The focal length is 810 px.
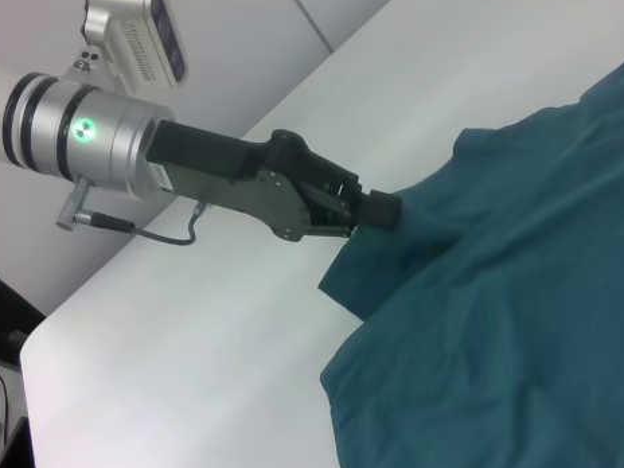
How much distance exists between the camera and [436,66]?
65.6cm

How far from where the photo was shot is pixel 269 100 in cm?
85.3

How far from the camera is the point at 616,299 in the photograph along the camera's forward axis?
1.229ft

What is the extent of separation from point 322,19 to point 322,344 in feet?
1.51

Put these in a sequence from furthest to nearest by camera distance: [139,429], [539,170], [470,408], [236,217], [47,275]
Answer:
1. [47,275]
2. [236,217]
3. [139,429]
4. [539,170]
5. [470,408]

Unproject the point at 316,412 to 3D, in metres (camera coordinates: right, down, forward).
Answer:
(0.003, 0.099, 0.449)

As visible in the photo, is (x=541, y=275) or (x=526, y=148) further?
(x=526, y=148)

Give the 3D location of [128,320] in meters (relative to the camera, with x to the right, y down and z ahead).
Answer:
(-0.153, 0.072, 0.677)

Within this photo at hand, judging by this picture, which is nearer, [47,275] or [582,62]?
[582,62]

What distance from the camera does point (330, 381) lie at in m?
0.45

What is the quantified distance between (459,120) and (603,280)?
8.50 inches

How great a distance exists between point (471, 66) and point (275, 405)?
0.992ft

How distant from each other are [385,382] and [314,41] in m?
0.51

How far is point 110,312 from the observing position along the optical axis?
0.71 meters

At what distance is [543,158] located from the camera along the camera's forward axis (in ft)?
1.57

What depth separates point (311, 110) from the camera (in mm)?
747

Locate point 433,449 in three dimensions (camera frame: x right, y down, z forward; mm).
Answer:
(57, 100, 375)

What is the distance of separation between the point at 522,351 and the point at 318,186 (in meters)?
0.13

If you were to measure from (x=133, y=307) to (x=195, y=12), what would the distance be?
29.6 cm

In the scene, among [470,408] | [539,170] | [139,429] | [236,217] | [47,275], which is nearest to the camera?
[470,408]

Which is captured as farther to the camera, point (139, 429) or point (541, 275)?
point (139, 429)

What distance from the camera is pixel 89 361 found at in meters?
0.67

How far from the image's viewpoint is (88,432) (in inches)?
23.18
